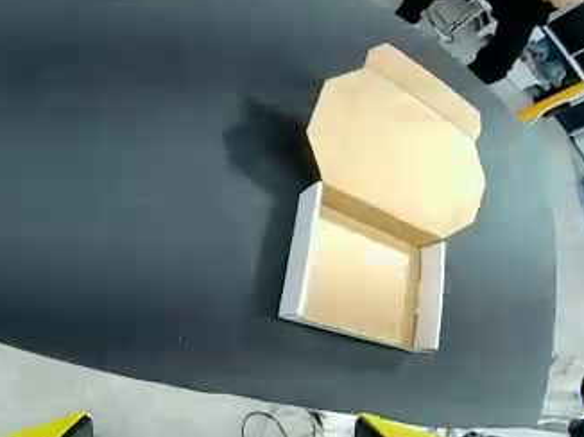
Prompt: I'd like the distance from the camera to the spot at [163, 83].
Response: 0.386 meters.

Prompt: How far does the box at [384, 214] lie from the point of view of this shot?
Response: 0.431 meters.

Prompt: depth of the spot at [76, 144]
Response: 0.324 meters.

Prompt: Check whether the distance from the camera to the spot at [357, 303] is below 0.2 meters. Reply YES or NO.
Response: NO.

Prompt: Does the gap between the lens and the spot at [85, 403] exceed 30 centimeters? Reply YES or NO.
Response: YES.

